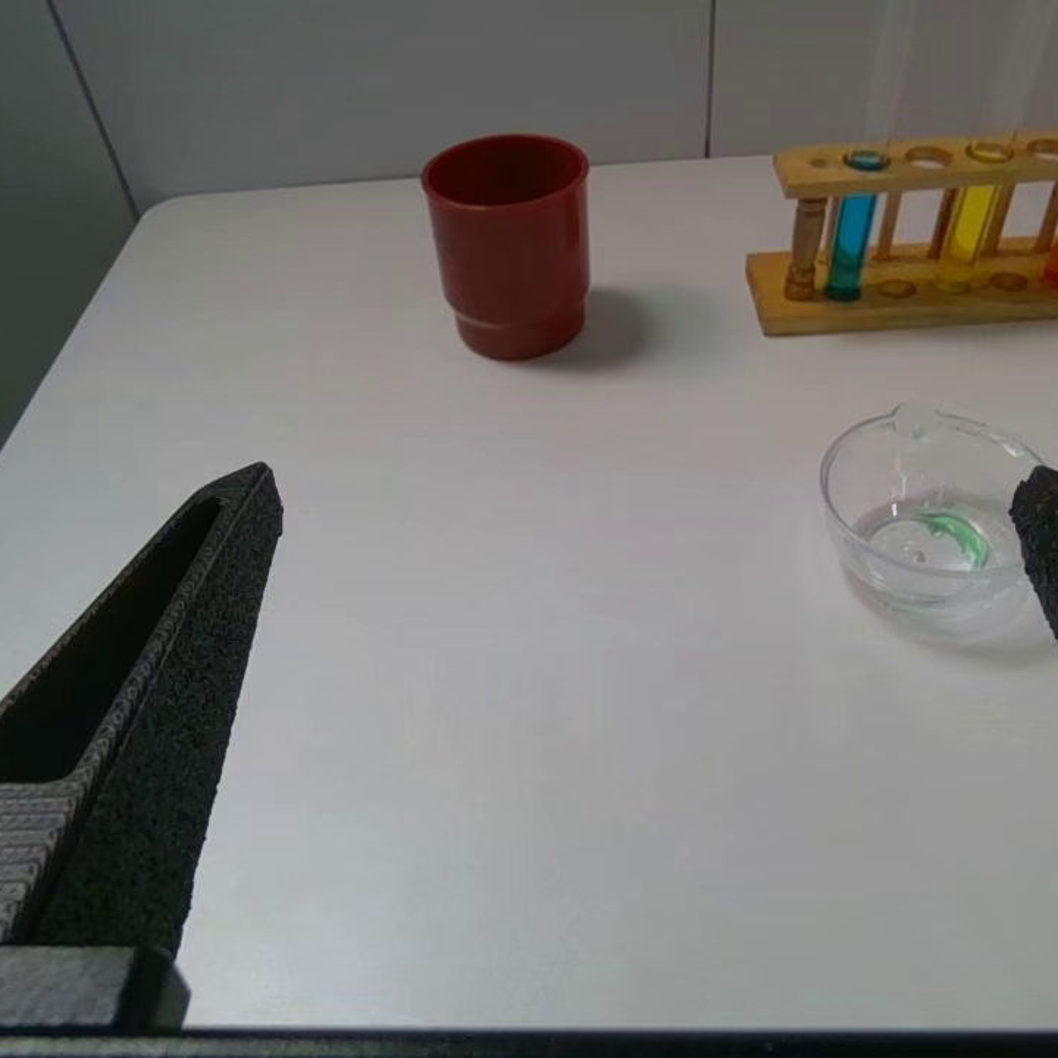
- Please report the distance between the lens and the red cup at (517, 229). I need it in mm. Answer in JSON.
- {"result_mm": 437}
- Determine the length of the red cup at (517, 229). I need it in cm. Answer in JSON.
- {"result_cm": 11.4}
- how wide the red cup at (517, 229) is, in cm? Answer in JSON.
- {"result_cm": 7.2}
